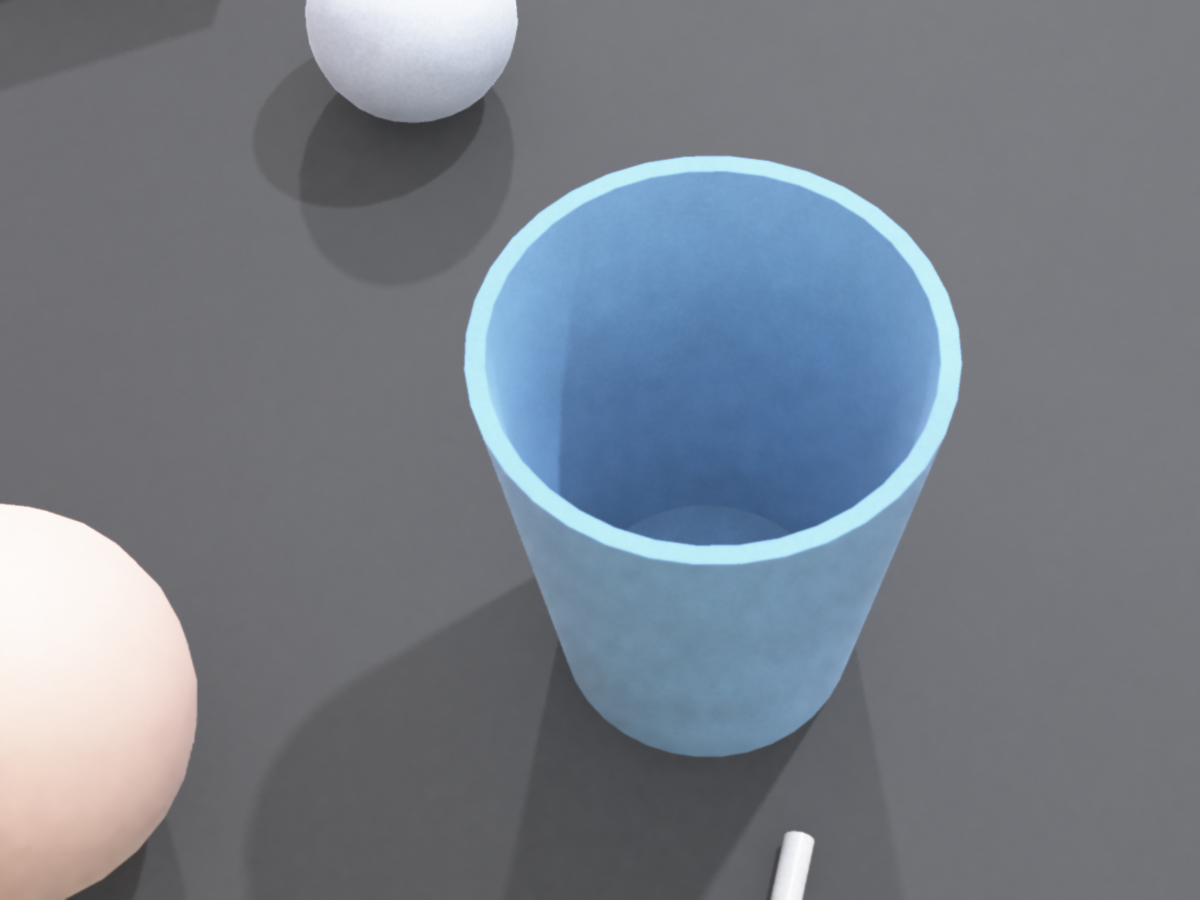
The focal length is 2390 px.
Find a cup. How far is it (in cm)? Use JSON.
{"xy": [711, 428], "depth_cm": 42.4}
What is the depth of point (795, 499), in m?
0.430
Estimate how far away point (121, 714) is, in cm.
36.9
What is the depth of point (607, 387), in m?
0.408
